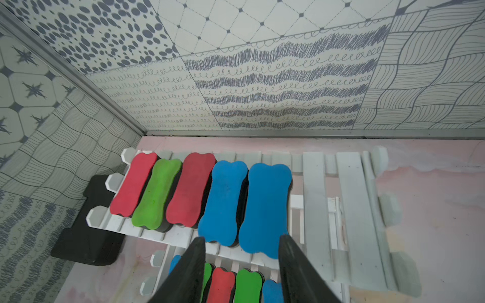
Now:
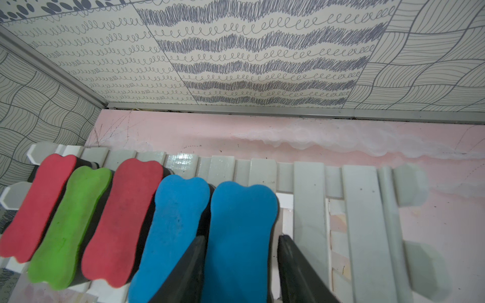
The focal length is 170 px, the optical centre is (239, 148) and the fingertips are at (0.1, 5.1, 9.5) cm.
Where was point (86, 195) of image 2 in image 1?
[166, 174]
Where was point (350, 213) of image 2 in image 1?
[342, 181]
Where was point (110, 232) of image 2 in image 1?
[183, 195]
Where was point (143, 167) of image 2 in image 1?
[202, 157]
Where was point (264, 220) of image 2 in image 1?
[283, 184]
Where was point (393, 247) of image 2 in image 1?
[371, 199]
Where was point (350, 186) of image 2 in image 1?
[342, 165]
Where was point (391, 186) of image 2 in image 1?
[370, 163]
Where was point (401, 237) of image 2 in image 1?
[376, 194]
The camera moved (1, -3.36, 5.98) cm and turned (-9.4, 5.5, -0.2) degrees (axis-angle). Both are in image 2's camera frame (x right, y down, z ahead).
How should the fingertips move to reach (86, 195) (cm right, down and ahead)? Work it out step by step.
Same point in image 1: (166, 174)
Lens distortion: small
With the camera's turn undone = (166, 174) rotated by (9.4, -5.5, 0.2) degrees = (147, 146)
Parallax in x = 147 − 86 = 61 px
Pixels from centre = 147 − 239 = -92 px
Depth = (focal length × move right − pixels from centre × move ahead) ÷ parallax = (170 × 1 − (-92) × 5.98) ÷ 61 = (170 − (-550.16)) ÷ 61 = 720.16 ÷ 61 = 11.8 cm
Right of the camera ≈ -10.7 cm
Down from the camera ≈ 3.1 cm
From the fingertips = (right, down, depth) − fingertips = (-10.7, 3.1, 11.8) − (0.1, 5.1, 9.5) = (-10.8, -2.0, 2.3) cm
Is that point where the fingertips would close? no
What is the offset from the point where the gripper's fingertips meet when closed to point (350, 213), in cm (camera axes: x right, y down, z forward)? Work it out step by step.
Same point in image 1: (342, 181)
Lens distortion: small
With the camera's turn undone = (342, 181) rotated by (9.4, -5.5, 0.2) degrees = (319, 152)
Parallax in y = 152 − 213 = -61 px
Pixels from centre = 152 − 148 = 4 px
Depth = (focal length × move down − pixels from centre × move ahead) ÷ parallax = (170 × (-3.36) − 4 × 5.98) ÷ (-61) = (-571.2 − 23.92) ÷ (-61) = -595.12 ÷ (-61) = 9.8 cm
Right of the camera ≈ 6.4 cm
Down from the camera ≈ 3.5 cm
From the fingertips = (right, down, depth) − fingertips = (6.4, 3.5, 9.8) − (0.1, 5.1, 9.5) = (6.3, -1.6, 0.3) cm
Is that point where the fingertips would close? no
